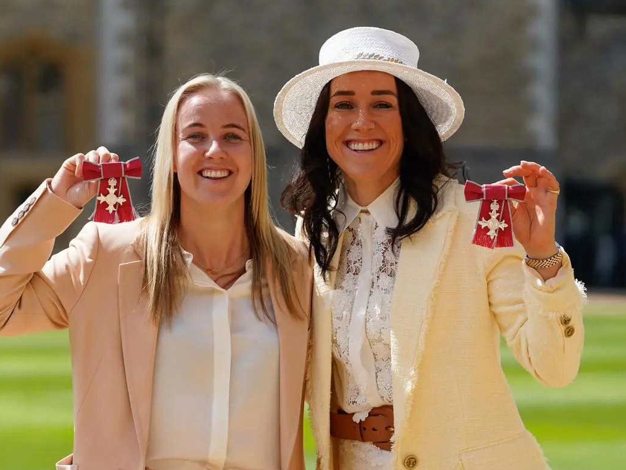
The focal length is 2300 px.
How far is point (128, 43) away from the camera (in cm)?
3423

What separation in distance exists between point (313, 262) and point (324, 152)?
0.43m

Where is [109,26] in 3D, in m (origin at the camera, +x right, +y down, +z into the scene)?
(-3.05, -3.12, 34.47)

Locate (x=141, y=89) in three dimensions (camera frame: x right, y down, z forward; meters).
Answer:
(-2.56, -2.17, 34.42)

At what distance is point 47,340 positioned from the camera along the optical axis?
2199 cm

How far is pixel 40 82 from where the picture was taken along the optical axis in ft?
131

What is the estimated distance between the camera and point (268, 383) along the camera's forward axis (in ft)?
17.6

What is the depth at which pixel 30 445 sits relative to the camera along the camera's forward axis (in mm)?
11792

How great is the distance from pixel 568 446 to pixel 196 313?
6.75 m

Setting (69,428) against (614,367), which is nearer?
(69,428)

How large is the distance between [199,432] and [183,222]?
68 centimetres

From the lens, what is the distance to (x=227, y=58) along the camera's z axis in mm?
34427

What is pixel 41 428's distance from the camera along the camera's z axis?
12643mm

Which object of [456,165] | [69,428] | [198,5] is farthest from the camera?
[198,5]

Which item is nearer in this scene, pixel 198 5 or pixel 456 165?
pixel 456 165

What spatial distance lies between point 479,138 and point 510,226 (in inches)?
1188

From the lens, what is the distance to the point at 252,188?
571 centimetres

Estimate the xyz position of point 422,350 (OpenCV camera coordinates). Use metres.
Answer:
(0.25, 0.26, 5.26)

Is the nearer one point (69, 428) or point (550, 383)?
point (550, 383)

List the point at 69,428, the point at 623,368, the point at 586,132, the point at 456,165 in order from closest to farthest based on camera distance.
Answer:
the point at 456,165, the point at 69,428, the point at 623,368, the point at 586,132

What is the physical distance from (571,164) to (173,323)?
37.5m

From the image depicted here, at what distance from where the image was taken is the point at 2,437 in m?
12.2

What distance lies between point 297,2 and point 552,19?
404cm
